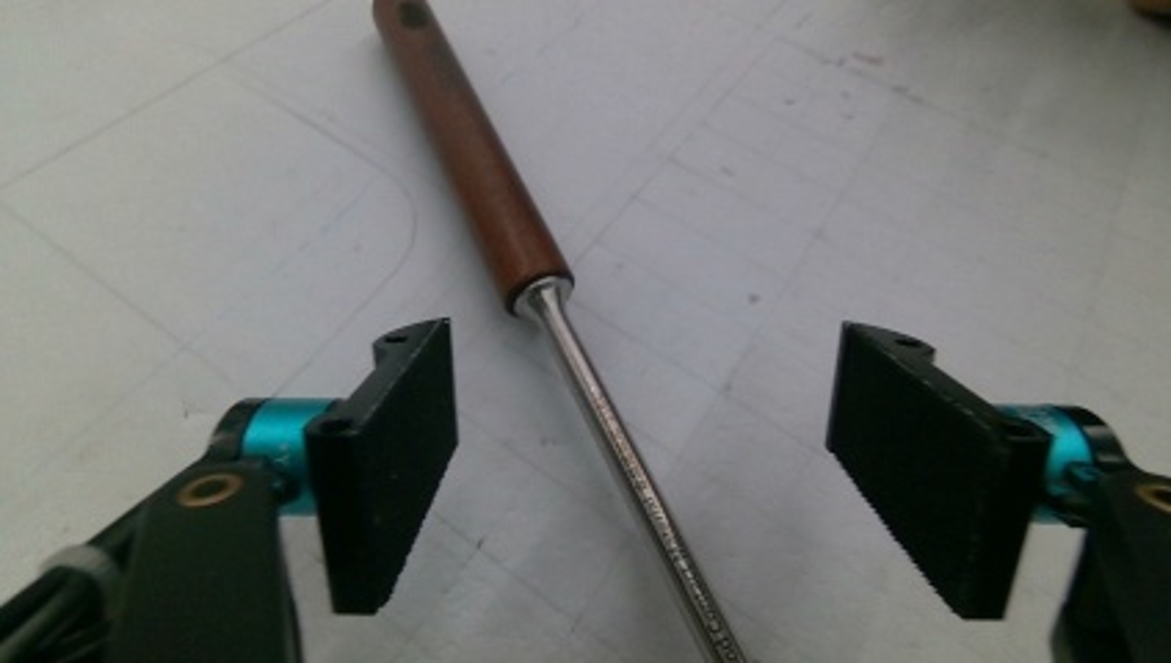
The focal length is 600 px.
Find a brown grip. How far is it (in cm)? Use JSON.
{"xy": [517, 247], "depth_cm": 13.3}
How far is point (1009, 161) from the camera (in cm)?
19.1
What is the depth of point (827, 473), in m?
0.132
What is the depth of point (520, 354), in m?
0.141
